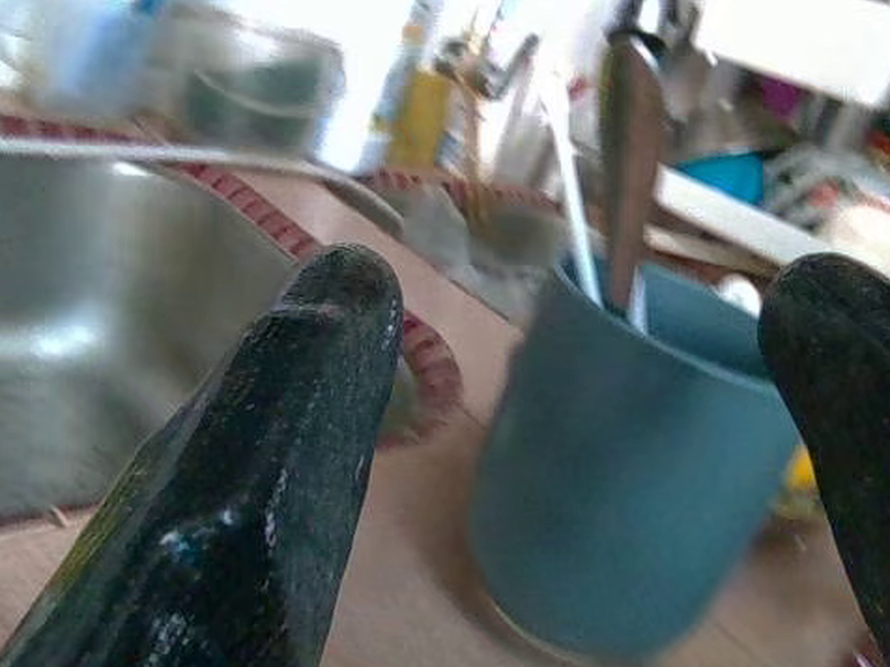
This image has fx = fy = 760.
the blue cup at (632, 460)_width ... 79 mm
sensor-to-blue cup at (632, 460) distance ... 188 mm
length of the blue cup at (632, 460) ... 118 mm
